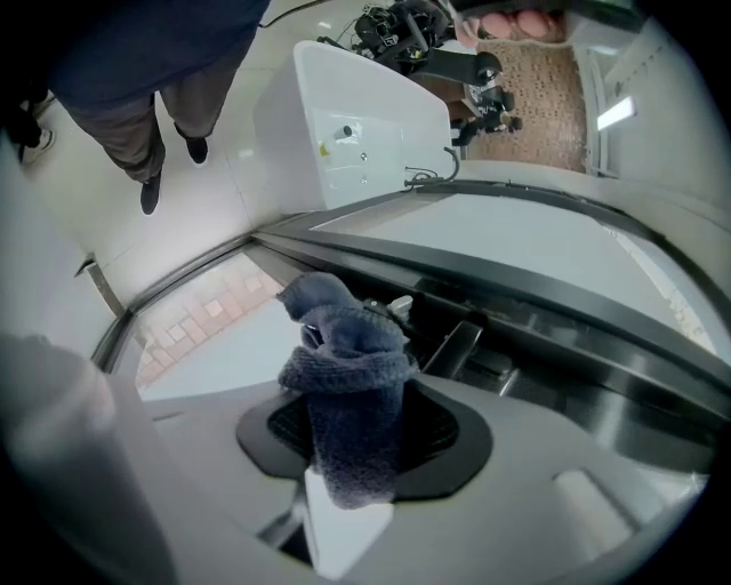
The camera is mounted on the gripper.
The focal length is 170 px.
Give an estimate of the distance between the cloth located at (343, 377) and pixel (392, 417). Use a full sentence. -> In the real scene, the cloth located at (343, 377) and pixel (392, 417) are separated by 4 cm, point to point.
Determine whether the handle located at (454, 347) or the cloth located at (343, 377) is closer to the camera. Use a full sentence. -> Of the handle located at (454, 347) and the cloth located at (343, 377), the camera is closer to the cloth.
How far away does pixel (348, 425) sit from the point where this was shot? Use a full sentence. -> The camera sees pixel (348, 425) at a depth of 8 cm.
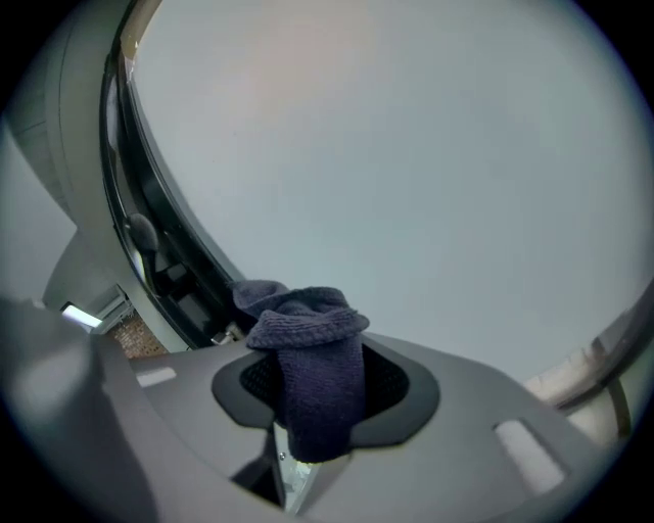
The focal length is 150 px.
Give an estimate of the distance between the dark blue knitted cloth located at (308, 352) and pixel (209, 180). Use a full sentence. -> In the real scene, the dark blue knitted cloth located at (308, 352) and pixel (209, 180) are separated by 14 cm, point to point.
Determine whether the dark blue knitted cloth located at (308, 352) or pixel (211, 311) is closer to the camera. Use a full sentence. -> Of the dark blue knitted cloth located at (308, 352) and pixel (211, 311), the camera is closer to the dark blue knitted cloth located at (308, 352).
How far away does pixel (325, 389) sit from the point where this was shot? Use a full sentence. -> The camera sees pixel (325, 389) at a depth of 7 cm.
